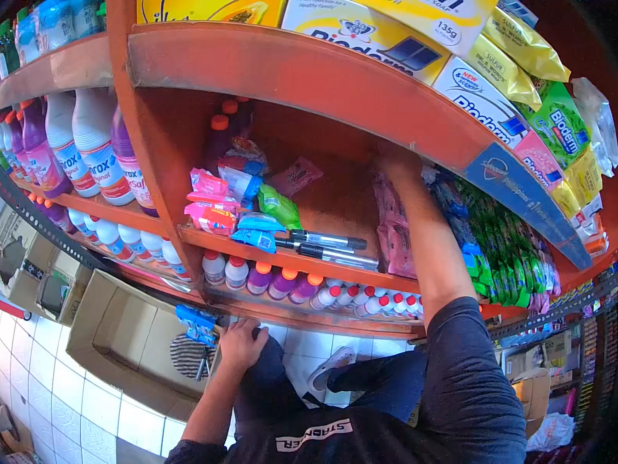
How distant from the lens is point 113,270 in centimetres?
57.8

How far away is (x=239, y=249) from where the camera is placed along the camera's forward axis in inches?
13.75

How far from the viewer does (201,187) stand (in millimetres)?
292

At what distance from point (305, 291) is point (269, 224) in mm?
278

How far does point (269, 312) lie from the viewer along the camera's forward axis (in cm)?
82.3

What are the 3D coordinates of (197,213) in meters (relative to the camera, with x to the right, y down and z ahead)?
(-0.133, -0.023, 0.262)

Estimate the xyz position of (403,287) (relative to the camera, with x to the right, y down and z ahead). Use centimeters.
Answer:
(16.3, 9.3, 37.5)

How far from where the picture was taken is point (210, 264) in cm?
47.9

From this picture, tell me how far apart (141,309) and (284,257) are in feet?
2.534

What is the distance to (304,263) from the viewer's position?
1.161ft

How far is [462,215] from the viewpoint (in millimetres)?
404

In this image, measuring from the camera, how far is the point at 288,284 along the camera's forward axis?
0.516 metres

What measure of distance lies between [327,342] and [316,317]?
0.484ft

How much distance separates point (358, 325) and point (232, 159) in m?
0.819

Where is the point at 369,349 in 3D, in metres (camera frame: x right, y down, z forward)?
(0.282, 0.527, 0.955)

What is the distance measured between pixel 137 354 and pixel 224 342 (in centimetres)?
56.6

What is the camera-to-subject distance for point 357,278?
373 mm
